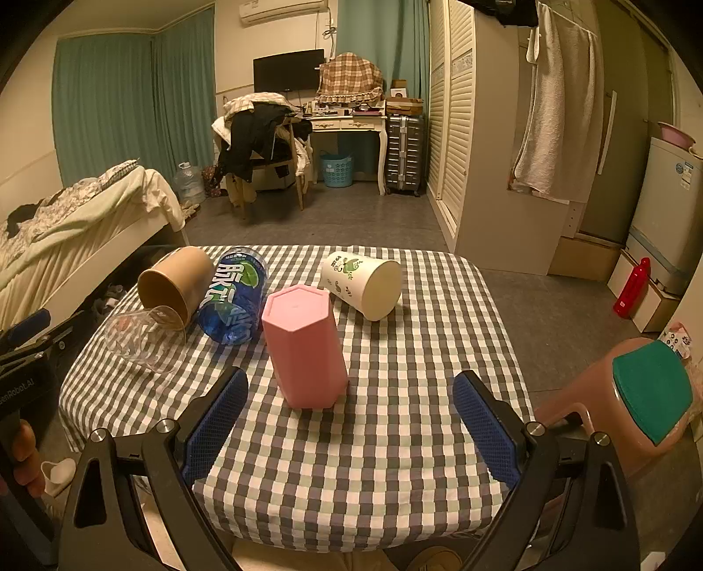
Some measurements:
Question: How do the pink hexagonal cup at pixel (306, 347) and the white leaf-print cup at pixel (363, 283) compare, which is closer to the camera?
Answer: the pink hexagonal cup

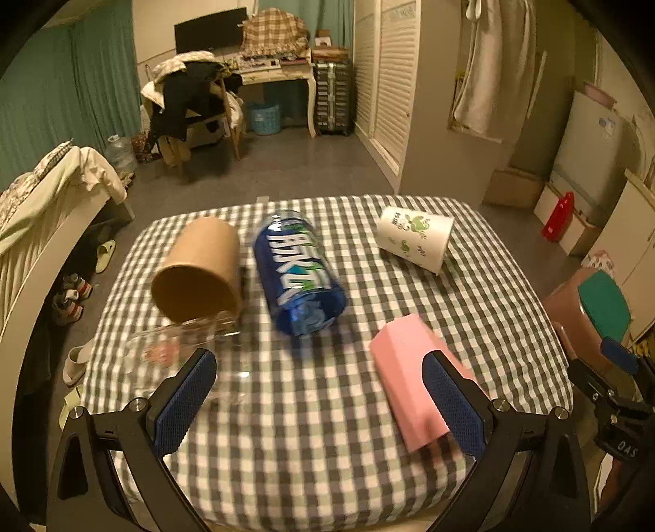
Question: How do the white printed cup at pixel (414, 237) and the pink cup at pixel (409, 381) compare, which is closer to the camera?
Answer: the pink cup

